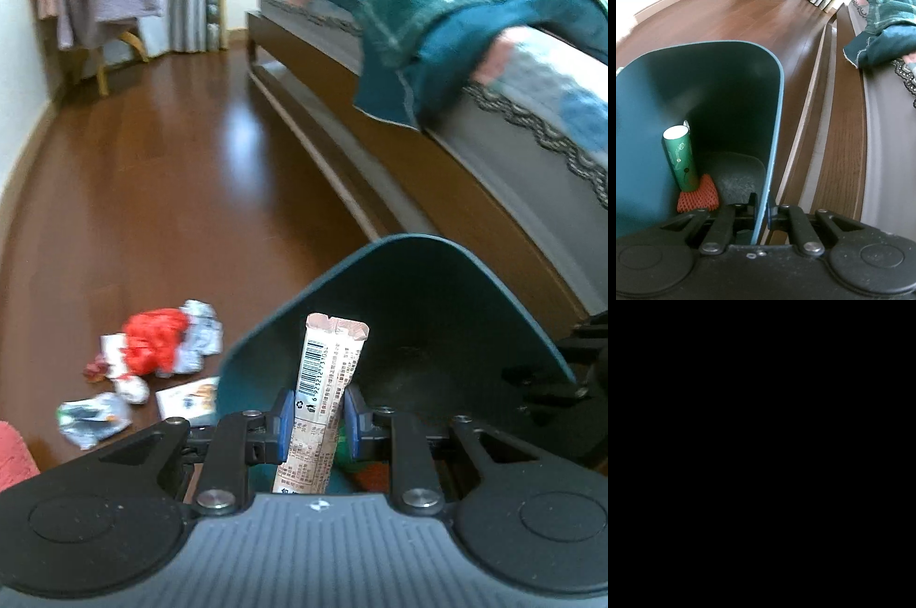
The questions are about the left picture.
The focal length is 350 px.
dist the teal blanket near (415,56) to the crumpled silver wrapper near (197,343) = 49 centimeters
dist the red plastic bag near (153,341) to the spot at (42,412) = 25 centimeters
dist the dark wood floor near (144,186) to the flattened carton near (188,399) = 54 centimeters
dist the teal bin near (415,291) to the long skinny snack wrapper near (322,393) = 19 centimeters
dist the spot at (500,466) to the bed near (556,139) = 33 centimeters
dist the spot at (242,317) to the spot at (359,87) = 42 centimeters
